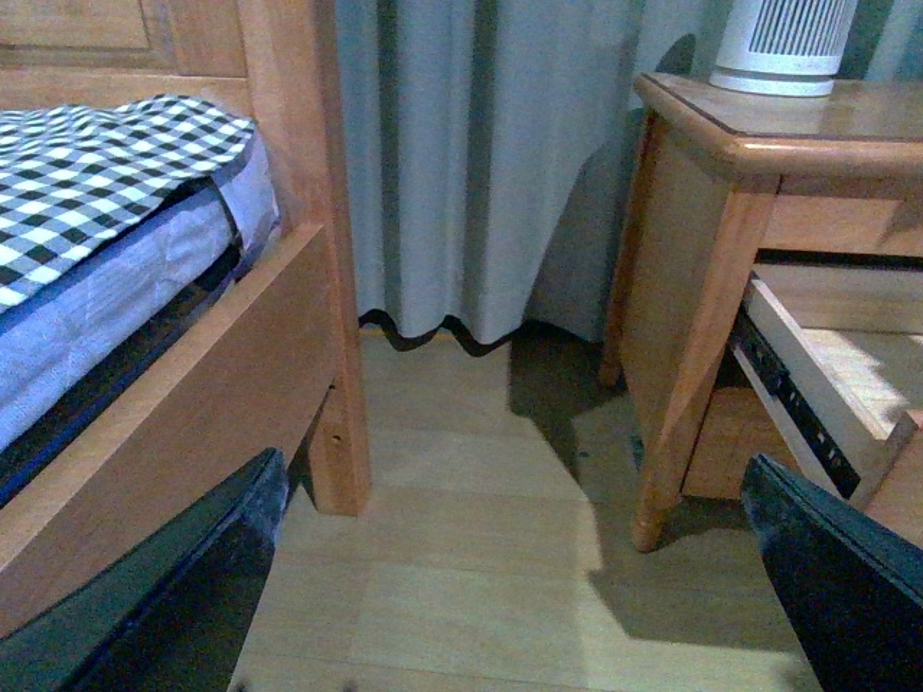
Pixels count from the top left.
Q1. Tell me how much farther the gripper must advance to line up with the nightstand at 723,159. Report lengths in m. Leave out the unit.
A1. 0.37

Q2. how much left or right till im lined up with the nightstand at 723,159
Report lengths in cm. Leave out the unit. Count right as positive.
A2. 19

